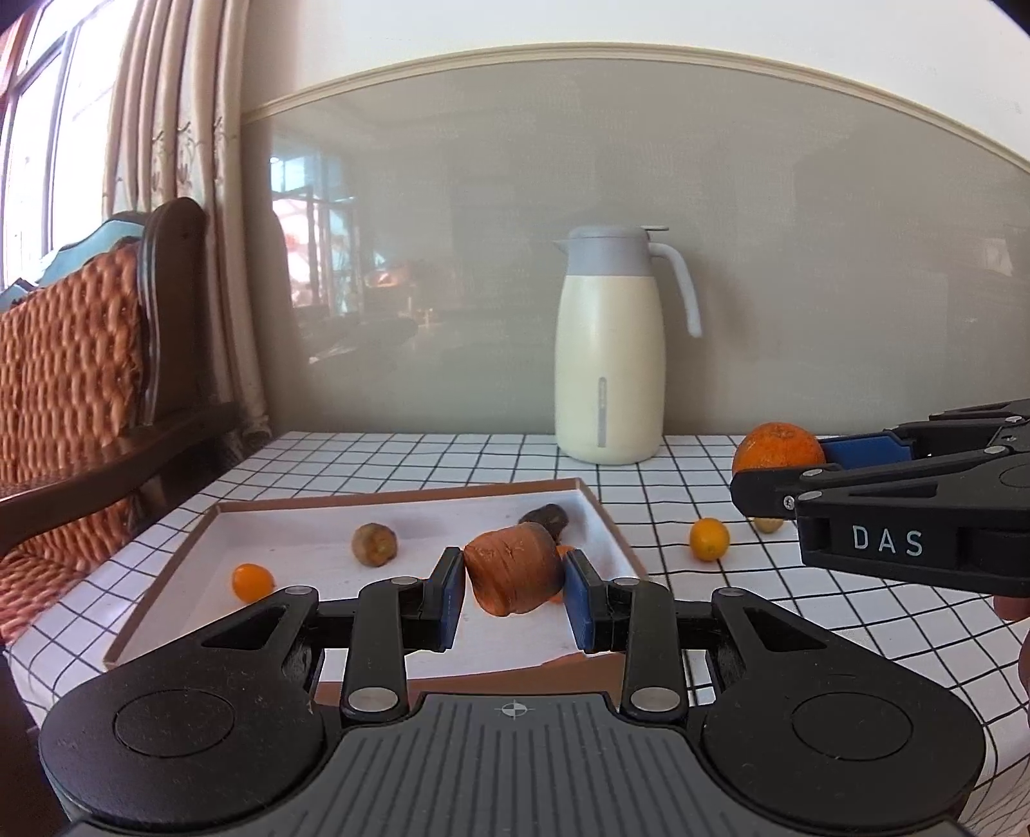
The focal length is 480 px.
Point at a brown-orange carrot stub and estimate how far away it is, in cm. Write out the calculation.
Pixel: (512, 570)
Endpoints: (471, 583), (558, 556)
Span in the image = sqrt((558 - 471)^2 + (583 - 556)^2) = 91 px
Physical span ≈ 2.7 cm
Distance from the camera = focal length * physical span / span in the image = 480 * 2.7 / 91 = 14.2 cm
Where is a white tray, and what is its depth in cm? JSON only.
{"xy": [309, 548], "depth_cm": 39.6}
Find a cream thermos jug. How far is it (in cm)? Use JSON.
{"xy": [609, 345], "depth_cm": 51.4}
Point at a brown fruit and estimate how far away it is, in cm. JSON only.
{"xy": [374, 545], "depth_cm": 36.8}
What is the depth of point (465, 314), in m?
0.67
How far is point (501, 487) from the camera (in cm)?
41.4
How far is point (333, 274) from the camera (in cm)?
67.3
